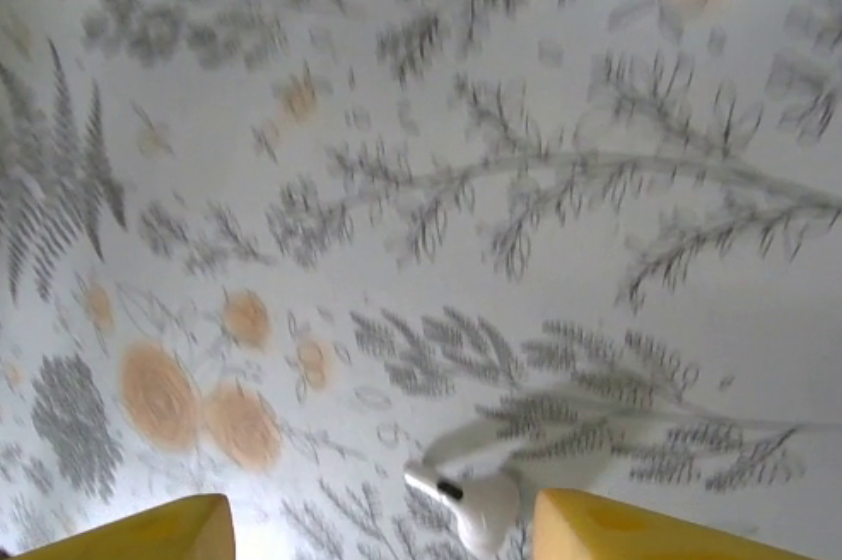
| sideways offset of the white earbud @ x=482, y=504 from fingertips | 27 millimetres right |
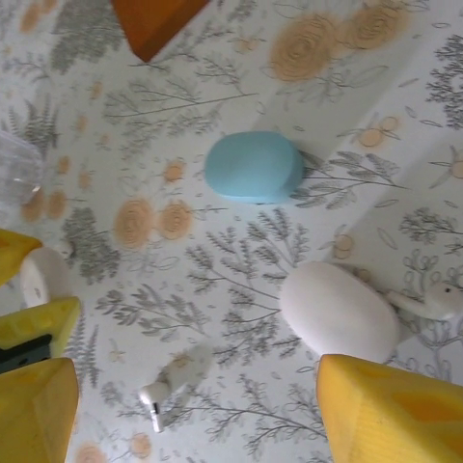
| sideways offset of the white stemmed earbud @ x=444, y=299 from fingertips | 113 millimetres right |
